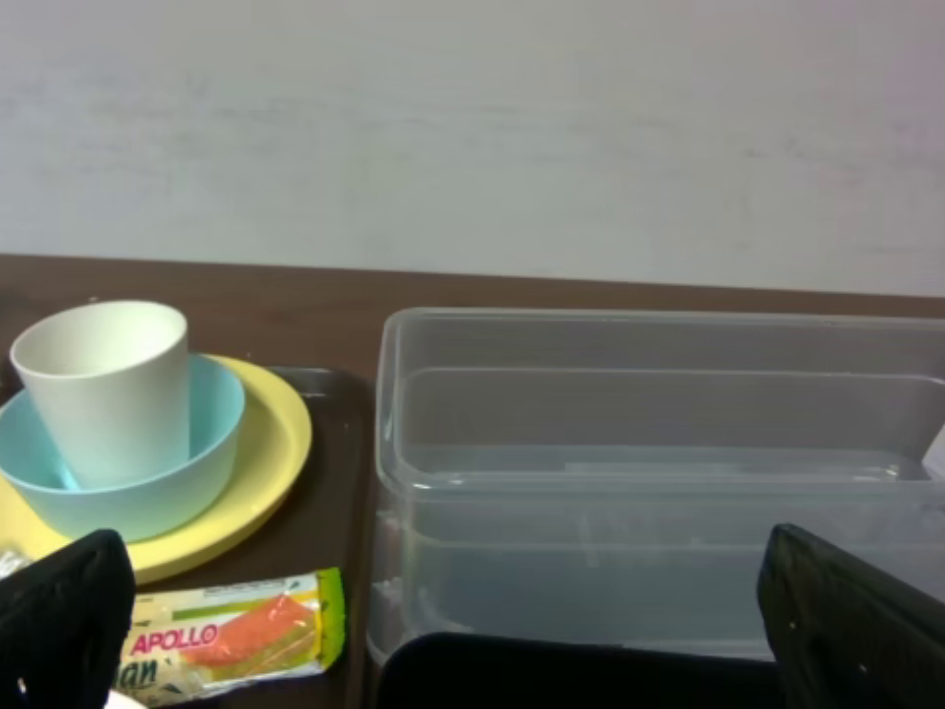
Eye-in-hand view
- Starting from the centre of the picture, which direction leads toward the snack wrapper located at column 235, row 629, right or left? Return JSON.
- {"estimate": "left"}
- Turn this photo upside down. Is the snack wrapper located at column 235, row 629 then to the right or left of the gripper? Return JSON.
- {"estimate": "right"}
